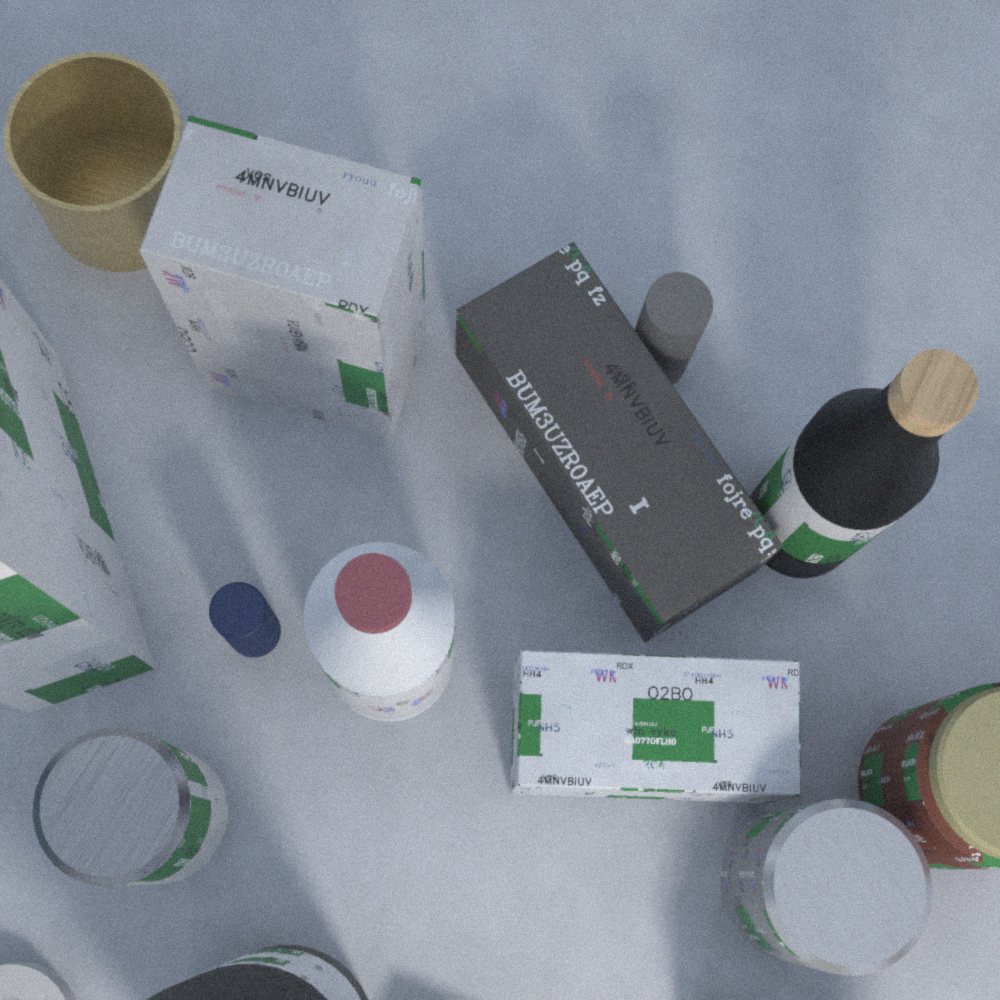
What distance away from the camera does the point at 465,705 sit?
0.765 metres

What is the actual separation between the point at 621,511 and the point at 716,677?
0.091 meters

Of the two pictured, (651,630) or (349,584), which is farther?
(651,630)

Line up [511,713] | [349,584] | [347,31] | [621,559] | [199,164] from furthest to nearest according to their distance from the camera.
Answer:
[347,31]
[511,713]
[621,559]
[199,164]
[349,584]

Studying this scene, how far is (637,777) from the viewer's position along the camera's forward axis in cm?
68.3

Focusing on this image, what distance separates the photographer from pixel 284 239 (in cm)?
62.6

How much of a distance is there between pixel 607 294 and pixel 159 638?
287 millimetres

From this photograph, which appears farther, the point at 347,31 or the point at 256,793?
the point at 347,31

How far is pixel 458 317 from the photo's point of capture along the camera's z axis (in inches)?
29.49

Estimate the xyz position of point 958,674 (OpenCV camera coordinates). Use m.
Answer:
(0.238, 0.091, 0.778)

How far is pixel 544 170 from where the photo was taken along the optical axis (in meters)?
0.838

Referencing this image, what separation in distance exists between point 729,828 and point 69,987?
0.333 metres

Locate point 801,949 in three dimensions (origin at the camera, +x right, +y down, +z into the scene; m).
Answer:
(0.128, 0.191, 0.637)

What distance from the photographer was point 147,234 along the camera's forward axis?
2.048 feet

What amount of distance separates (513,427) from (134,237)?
0.220 metres

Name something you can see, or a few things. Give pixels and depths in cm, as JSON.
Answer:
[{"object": "can", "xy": [828, 886], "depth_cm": 64.3}]

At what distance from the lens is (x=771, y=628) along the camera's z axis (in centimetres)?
78.1

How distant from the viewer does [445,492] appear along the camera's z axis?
31.17 inches
